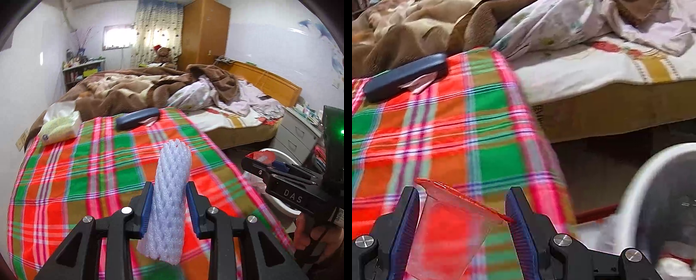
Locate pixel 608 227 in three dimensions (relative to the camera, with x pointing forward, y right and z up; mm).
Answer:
(213, 83, -80)

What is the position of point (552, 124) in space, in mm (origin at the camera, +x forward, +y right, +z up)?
(599, 70, 37)

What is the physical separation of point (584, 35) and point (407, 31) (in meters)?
0.490

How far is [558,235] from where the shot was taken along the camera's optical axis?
3.36 inches

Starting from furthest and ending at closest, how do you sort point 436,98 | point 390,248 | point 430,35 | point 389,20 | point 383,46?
1. point 389,20
2. point 430,35
3. point 383,46
4. point 436,98
5. point 390,248

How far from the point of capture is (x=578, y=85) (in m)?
0.563

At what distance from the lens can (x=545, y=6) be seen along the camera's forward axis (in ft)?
1.926

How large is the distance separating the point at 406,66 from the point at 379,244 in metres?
0.360

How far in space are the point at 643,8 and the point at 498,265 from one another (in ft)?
3.045

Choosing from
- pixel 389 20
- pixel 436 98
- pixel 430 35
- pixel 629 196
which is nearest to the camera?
pixel 629 196

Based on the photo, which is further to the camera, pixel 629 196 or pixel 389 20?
pixel 389 20

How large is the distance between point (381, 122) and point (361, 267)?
0.960 ft

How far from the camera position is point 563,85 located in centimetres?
56.3

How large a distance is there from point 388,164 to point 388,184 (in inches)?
1.18

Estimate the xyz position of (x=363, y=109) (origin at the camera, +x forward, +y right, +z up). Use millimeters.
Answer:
(322, -245, 48)

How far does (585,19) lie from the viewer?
2.095 ft

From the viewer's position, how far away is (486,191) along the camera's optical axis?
219mm

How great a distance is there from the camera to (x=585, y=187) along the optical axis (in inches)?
29.12

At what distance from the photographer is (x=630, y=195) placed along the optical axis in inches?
7.97

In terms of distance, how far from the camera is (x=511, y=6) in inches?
23.01

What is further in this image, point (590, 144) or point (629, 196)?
point (590, 144)

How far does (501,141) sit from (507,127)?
2.4cm

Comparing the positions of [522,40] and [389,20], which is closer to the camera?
[522,40]
